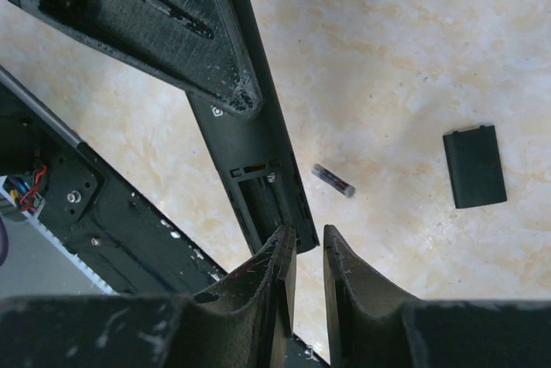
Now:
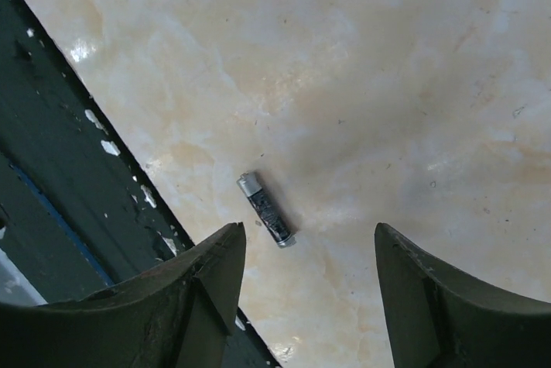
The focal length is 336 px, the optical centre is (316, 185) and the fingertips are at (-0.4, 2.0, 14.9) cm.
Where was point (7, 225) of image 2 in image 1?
[135, 294]
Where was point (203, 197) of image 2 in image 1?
[224, 244]
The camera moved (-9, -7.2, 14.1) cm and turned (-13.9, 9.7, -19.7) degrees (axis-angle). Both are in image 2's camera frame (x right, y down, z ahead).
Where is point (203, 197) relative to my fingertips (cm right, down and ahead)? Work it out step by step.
Same point in image 1: (224, 244)
Lens distortion: small
Without the rotation = (224, 244) rotated by (13.9, -9.7, 19.7) degrees = (159, 118)
Disparity in y = 118 − 197 = -79 px
Pixels from centre = 118 − 185 = -67 px
Depth = (focal length × move down − pixels from centre × move ahead) ÷ disparity = (336 × (-7.2) − (-67) × 14.1) ÷ (-79) = (-2419.2 − (-944.7)) ÷ (-79) = -1474.5 ÷ (-79) = 18.7 cm
Right of the camera = (x − centre x) × depth ÷ focal length = (203 − 316) × 18.7 ÷ 336 = -6.3 cm
Down from the camera = (y − centre y) × depth ÷ focal length = (197 − 185) × 18.7 ÷ 336 = 0.7 cm
Offset = (right, down, depth) − fingertips = (-6.3, 0.7, 18.7) − (-0.4, 2.0, 14.9) = (-5.9, -1.3, 3.8) cm
Between the fingers? no
